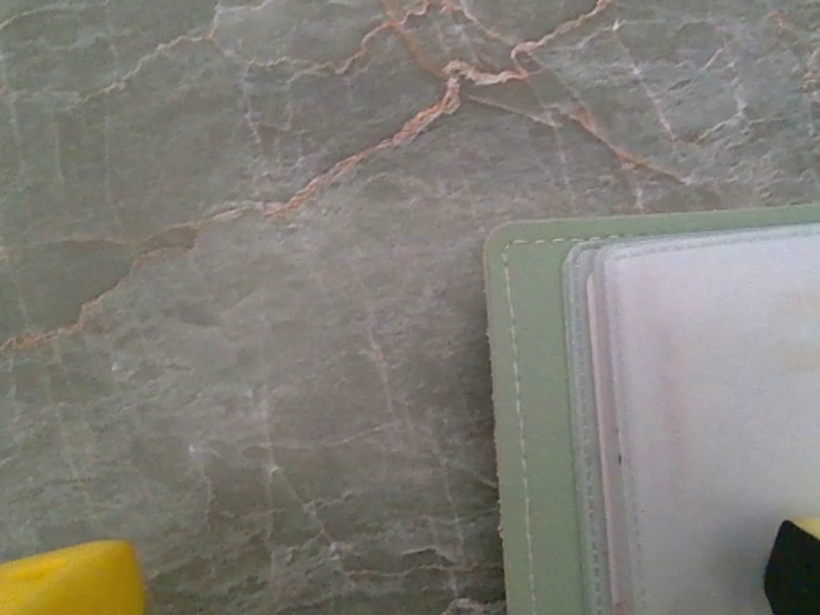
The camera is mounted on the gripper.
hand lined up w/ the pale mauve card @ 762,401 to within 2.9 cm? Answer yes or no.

No

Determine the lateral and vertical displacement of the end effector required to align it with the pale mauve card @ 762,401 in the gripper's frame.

Right by 0.045 m, up by 0.021 m.

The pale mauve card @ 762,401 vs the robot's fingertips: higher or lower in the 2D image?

Higher.

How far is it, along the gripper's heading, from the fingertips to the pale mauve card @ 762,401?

Approximately 0.010 m.

